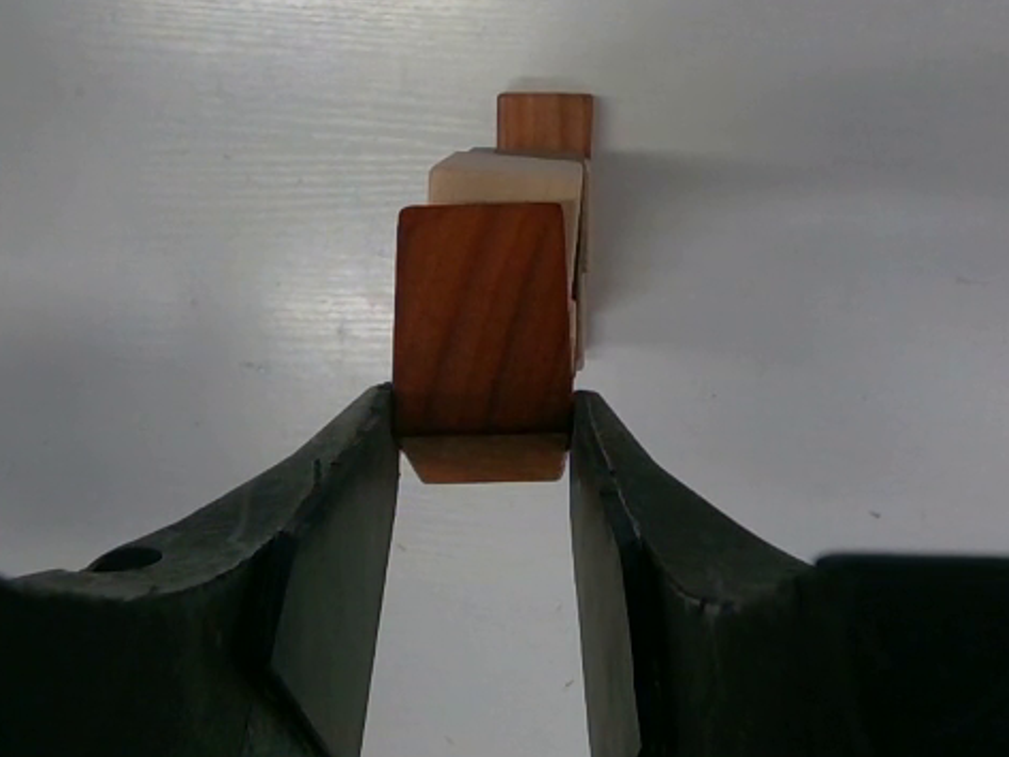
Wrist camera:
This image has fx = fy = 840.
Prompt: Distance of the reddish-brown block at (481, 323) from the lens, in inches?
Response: 5.6 inches.

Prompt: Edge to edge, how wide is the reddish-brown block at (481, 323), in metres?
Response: 0.029 metres.

